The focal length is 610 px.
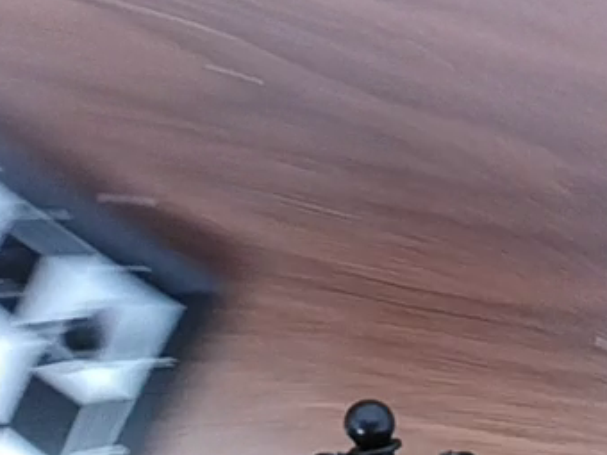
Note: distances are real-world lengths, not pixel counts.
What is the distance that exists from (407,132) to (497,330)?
67 mm

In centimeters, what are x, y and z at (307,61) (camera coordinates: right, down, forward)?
(0.1, -5.3, 19.1)

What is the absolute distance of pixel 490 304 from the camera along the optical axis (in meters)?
0.176

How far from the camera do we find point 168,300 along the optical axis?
0.545ft

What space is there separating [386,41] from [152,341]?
11.8 cm

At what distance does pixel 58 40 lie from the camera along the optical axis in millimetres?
199

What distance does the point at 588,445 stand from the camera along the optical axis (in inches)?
6.57

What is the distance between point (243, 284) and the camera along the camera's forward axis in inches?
7.16

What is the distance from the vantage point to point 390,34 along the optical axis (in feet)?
0.624

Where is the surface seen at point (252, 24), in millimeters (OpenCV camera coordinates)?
(-18, -67, 194)

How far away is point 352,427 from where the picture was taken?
0.306ft

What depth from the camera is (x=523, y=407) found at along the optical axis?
0.559ft

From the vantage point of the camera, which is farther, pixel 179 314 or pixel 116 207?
pixel 116 207

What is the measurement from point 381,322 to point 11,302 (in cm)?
11.1

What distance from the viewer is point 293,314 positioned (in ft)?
0.589

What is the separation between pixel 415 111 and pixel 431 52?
0.021 m

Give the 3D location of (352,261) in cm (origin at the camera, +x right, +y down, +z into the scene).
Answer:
(1.5, 1.0, 18.1)

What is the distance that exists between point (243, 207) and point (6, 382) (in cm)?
9.2

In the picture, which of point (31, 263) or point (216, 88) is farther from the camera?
point (216, 88)

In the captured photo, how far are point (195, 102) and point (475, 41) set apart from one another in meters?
0.094

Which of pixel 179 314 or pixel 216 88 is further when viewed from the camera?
pixel 216 88
